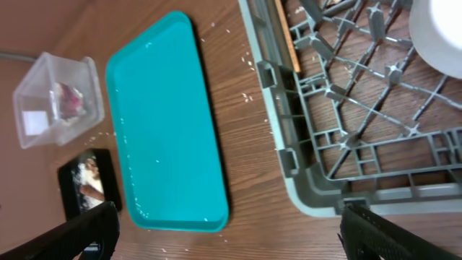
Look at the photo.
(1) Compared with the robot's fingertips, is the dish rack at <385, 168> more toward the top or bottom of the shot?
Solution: top
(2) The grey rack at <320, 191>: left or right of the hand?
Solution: right
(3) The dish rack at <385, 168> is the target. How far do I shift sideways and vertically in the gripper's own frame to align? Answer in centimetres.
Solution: 17.9 cm right, 8.0 cm down
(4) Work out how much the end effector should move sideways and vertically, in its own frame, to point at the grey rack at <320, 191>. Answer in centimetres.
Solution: 11.0 cm right, 11.5 cm down
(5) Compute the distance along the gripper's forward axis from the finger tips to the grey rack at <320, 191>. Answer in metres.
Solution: about 0.155 m
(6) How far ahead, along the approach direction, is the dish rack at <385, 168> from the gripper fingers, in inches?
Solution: about 6.0 in
